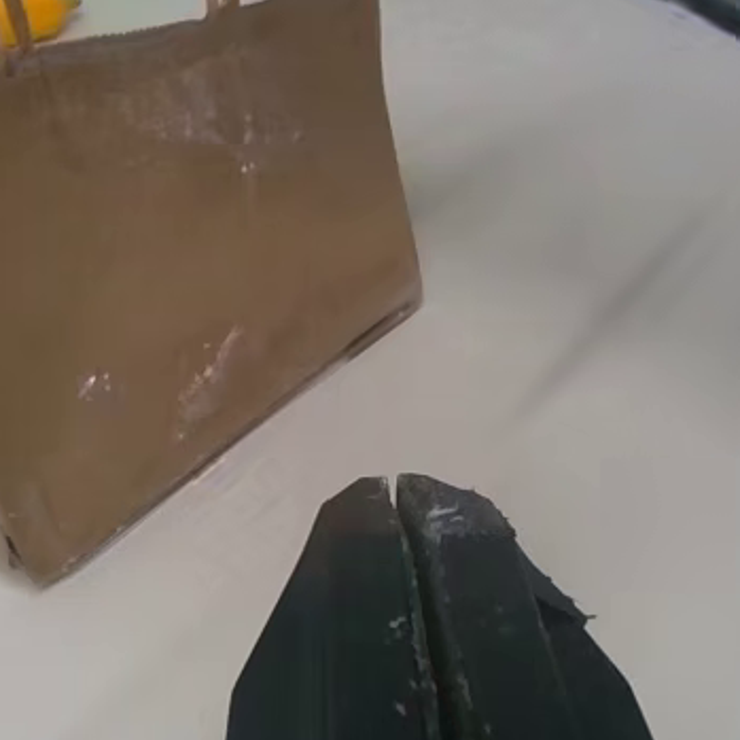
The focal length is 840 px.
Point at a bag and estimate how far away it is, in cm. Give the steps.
Pixel: (117, 236)
Edges: (22, 43), (217, 457)
Size in pixels = √((217 - 22)² + (457 - 43)²) = 458 px
Real size ≈ 14.0 cm
Depth = focal length × real size / size in pixels = 840 × 14.0 / 458 = 25.7 cm
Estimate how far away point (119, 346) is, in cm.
25.1
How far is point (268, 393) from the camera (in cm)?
30.4
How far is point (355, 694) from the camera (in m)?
0.061
